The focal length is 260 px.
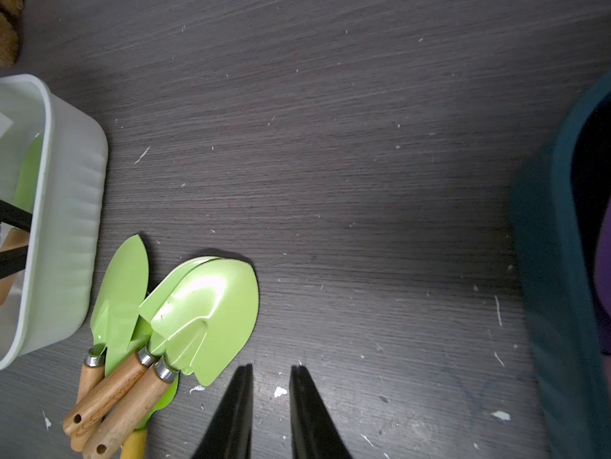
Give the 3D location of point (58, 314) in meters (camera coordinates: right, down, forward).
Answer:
(-0.225, 0.073, 0.208)

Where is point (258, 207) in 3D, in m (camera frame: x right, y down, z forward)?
(-0.040, -0.017, 0.209)

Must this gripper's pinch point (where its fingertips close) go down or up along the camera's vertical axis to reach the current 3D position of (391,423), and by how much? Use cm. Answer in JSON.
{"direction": "down", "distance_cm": 6.7}

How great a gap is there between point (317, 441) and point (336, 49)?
22.6 cm

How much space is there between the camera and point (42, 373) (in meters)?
0.256

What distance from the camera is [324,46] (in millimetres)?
205

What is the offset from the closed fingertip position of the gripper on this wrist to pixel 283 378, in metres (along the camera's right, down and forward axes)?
(-0.007, 0.054, 0.100)

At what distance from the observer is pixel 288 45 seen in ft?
0.698

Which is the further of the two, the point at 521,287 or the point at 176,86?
the point at 176,86

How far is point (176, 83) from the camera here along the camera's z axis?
9.38 inches

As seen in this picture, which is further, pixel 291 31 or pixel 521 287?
pixel 291 31

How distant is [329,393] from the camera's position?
18.5 cm

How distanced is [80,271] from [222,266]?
0.153 metres

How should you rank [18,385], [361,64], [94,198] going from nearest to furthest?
1. [361,64]
2. [94,198]
3. [18,385]

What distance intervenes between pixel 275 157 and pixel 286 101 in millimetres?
44

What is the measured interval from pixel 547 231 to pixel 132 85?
0.343 m

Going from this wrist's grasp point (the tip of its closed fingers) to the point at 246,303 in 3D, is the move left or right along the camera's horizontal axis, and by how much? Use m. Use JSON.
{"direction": "left", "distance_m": 0.038}

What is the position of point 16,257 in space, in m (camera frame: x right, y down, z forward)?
(-0.266, 0.024, 0.206)

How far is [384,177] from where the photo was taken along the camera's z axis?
188 mm

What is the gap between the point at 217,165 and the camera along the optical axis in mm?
221

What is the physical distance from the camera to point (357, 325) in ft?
0.604

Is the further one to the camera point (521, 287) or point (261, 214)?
point (261, 214)

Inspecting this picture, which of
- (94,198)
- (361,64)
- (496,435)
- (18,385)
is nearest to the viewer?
(496,435)

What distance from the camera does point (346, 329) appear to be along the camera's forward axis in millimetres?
186

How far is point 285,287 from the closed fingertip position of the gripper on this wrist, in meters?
0.105

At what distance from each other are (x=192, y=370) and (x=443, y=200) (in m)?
0.227

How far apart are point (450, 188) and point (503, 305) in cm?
7.2
